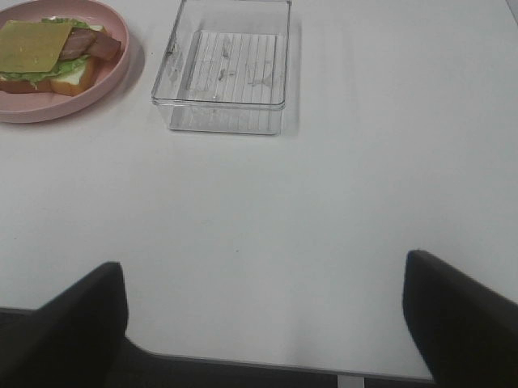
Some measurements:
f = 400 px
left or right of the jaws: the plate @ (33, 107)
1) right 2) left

2) left

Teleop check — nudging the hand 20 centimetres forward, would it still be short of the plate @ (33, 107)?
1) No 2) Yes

2) Yes

